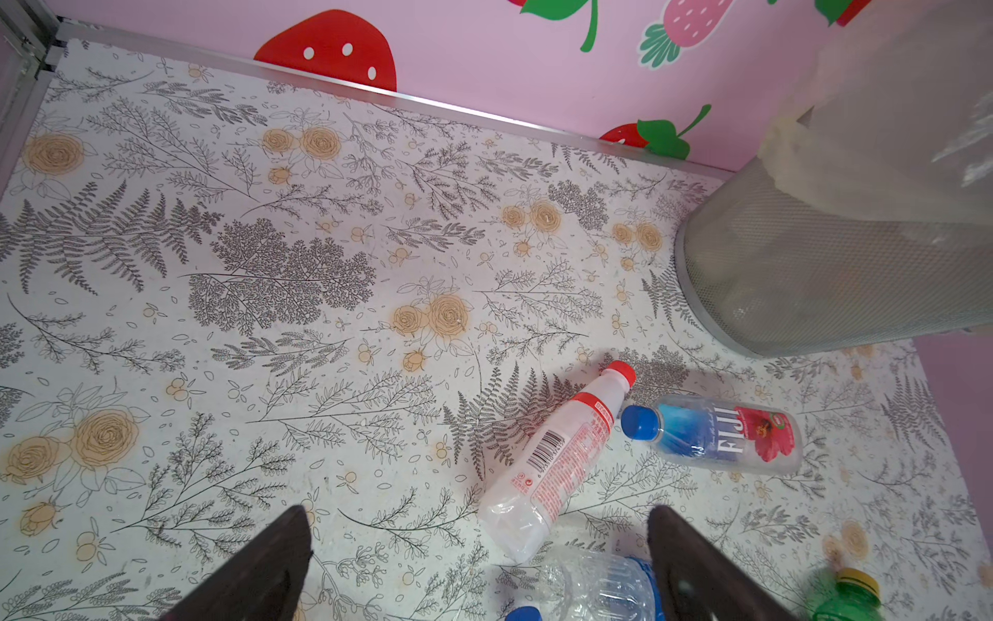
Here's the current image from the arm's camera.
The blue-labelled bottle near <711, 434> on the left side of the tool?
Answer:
Nope
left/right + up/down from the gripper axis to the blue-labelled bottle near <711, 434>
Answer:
0.206 m to the right, then 0.139 m down
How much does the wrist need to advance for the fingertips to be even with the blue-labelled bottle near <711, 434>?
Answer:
0.176 m
